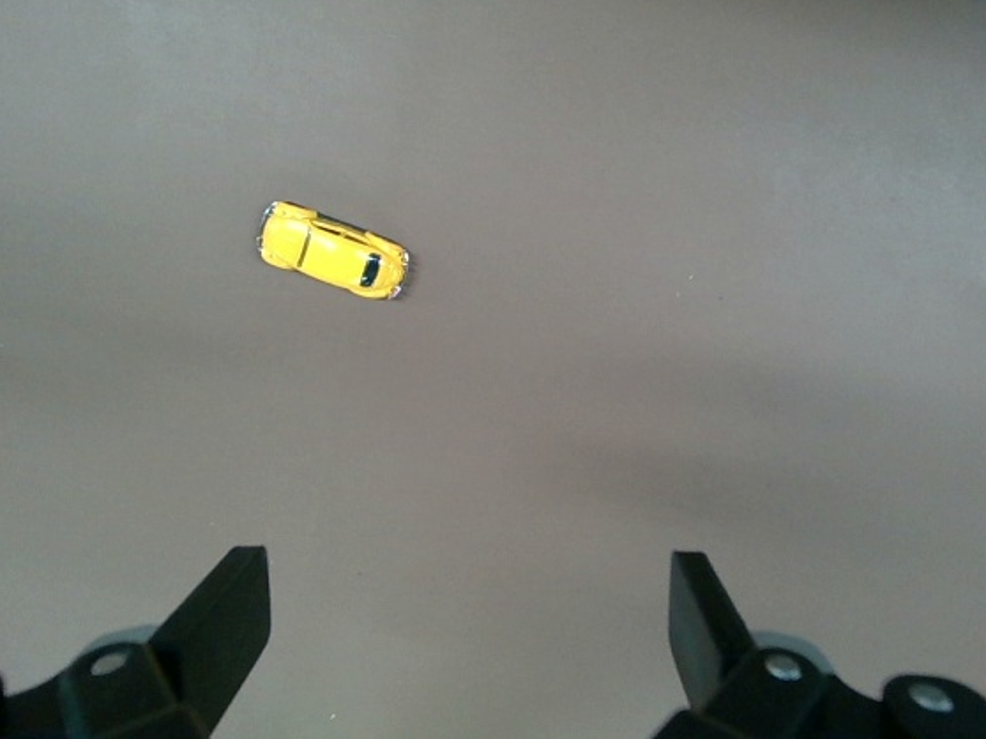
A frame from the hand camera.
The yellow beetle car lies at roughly 49.1 centimeters from the camera.
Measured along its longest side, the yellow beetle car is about 11.0 centimeters.
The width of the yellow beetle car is 4.4 centimeters.
